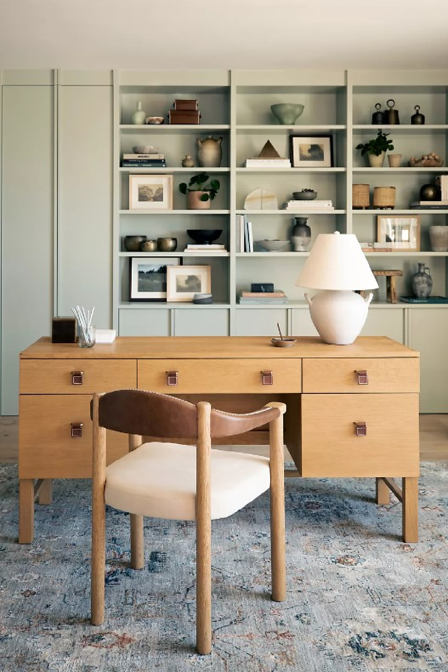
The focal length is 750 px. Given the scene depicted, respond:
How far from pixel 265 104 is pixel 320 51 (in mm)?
855

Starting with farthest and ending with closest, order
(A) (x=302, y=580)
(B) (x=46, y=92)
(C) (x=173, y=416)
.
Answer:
1. (B) (x=46, y=92)
2. (A) (x=302, y=580)
3. (C) (x=173, y=416)

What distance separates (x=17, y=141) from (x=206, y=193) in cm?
142

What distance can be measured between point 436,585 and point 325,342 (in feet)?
3.74

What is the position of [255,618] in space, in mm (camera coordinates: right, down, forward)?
(101, 917, 2436)

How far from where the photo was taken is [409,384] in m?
3.10

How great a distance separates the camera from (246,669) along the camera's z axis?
2.14 metres

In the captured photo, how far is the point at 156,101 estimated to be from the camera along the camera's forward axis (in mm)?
5758

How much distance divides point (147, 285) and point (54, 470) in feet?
9.26

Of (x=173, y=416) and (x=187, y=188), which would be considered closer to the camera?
(x=173, y=416)

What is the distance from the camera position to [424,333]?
18.3 feet

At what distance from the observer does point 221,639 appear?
2303 millimetres

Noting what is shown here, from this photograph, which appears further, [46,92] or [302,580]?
[46,92]

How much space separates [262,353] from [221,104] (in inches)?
128

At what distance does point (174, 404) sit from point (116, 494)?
1.28 ft

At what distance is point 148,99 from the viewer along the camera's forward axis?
5750 mm

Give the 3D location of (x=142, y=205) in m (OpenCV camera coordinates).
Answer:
(-0.62, -0.98, 5.66)

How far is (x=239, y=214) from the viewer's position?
18.3ft

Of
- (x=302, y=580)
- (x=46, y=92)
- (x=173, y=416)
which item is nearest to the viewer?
(x=173, y=416)

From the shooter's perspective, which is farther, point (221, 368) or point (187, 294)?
point (187, 294)

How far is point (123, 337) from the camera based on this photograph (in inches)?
140

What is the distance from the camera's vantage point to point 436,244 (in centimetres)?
565

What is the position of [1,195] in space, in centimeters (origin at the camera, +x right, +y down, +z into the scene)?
(-163, -103, 549)
